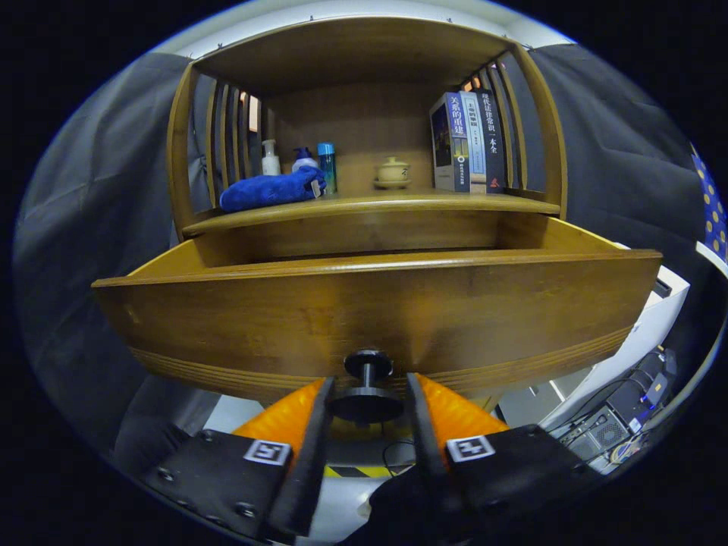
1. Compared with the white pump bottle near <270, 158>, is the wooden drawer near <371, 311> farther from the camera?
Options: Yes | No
No
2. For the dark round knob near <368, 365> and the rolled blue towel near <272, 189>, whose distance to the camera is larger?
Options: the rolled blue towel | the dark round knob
the rolled blue towel
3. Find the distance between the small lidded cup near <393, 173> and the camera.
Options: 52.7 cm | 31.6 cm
52.7 cm
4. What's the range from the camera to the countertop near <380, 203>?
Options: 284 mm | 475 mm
284 mm
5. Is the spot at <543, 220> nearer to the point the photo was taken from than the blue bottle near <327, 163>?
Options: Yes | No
Yes
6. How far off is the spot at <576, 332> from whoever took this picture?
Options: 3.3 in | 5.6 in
5.6 in
